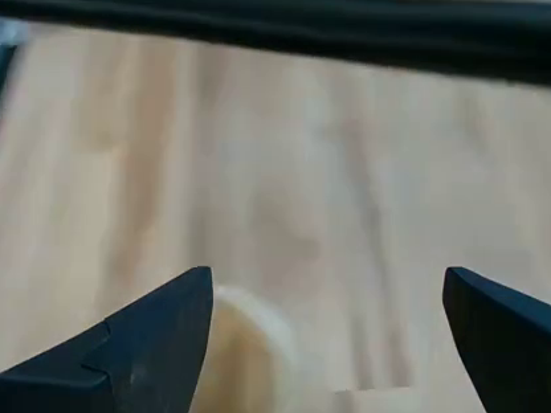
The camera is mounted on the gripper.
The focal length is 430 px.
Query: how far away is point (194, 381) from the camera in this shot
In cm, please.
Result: Its depth is about 9.2 centimetres.
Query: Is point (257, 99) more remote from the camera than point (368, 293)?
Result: yes
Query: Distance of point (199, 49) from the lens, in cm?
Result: The camera is 36.2 centimetres from point (199, 49).
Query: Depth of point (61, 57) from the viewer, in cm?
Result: It's 36.3 centimetres away.
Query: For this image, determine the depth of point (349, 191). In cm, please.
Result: That's 29.1 centimetres.
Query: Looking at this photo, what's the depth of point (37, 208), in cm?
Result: About 29.2 centimetres from the camera.
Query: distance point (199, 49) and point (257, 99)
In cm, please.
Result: That's roughly 7.6 centimetres.
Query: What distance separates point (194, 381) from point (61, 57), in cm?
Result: Roughly 35.4 centimetres in a straight line.
